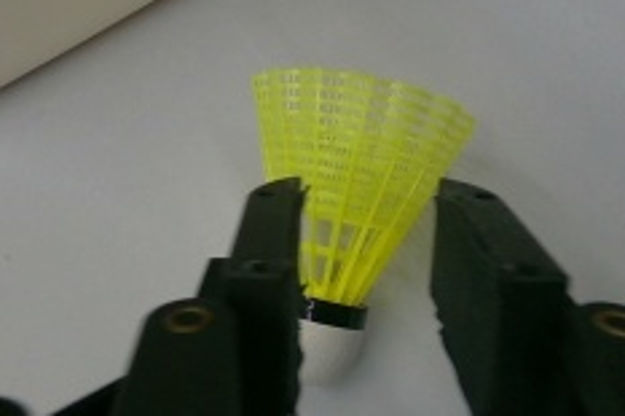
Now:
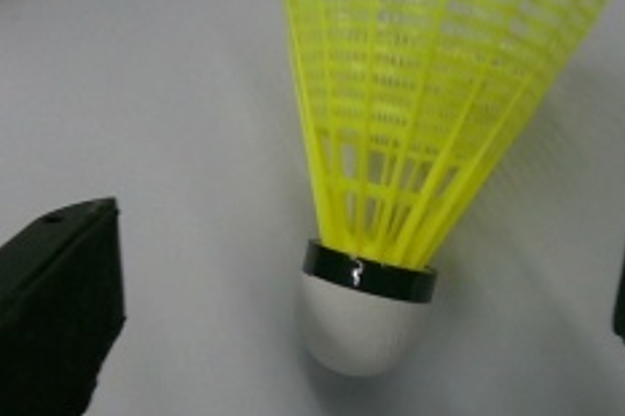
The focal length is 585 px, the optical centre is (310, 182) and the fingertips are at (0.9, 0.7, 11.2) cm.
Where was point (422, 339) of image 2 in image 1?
[362, 357]
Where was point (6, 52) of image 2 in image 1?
[35, 141]
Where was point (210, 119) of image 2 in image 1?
[201, 195]
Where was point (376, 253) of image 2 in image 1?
[323, 294]
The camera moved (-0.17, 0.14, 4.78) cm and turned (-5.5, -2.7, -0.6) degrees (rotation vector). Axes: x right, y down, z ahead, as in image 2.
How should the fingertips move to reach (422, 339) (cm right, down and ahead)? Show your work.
In image 1: (362, 357)
Lens distortion: small
Corrected for the turn = (362, 357) rotated by (5.5, 2.7, 0.6) degrees = (387, 299)
Shift in y = 299 − 339 = -40 px
Pixels from centre = 299 − 182 = 117 px
Depth = (focal length × move down − pixels from centre × move ahead) ÷ shift = (585 × 0.14 − 117 × 4.78) ÷ (-40) = (81.9 − 559.26) ÷ (-40) = -477.36 ÷ (-40) = 11.9 cm
Right of the camera = (x − centre x) × depth ÷ focal length = (422 − 310) × 11.9 ÷ 585 = 2.3 cm
Down from the camera = (y − centre y) × depth ÷ focal length = (339 − 182) × 11.9 ÷ 585 = 3.2 cm
Offset = (right, down, depth) − fingertips = (2.3, 3.2, 11.9) − (0.9, 0.7, 11.2) = (1.4, 2.5, 0.7) cm
Is that point where the fingertips would close? no
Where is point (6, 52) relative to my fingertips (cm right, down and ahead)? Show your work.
In image 1: (35, 141)
Lens distortion: small
Corrected for the turn = (35, 141) rotated by (5.5, 2.7, 0.6) degrees = (66, 83)
Shift in x = 66 − 6 = 60 px
Pixels from centre = 66 − 310 = -244 px
Depth = (focal length × move right − pixels from centre × move ahead) ÷ shift = (585 × (-0.17) − (-244) × 4.78) ÷ 60 = (-99.45 − (-1166.32)) ÷ 60 = 1066.87 ÷ 60 = 17.8 cm
Right of the camera = (x − centre x) × depth ÷ focal length = (6 − 310) × 17.8 ÷ 585 = -9.2 cm
Down from the camera = (y − centre y) × depth ÷ focal length = (52 − 182) × 17.8 ÷ 585 = -4.0 cm
Offset = (right, down, depth) − fingertips = (-9.2, -4.0, 17.8) − (0.9, 0.7, 11.2) = (-10.1, -4.7, 6.6) cm
Is that point where the fingertips would close? no
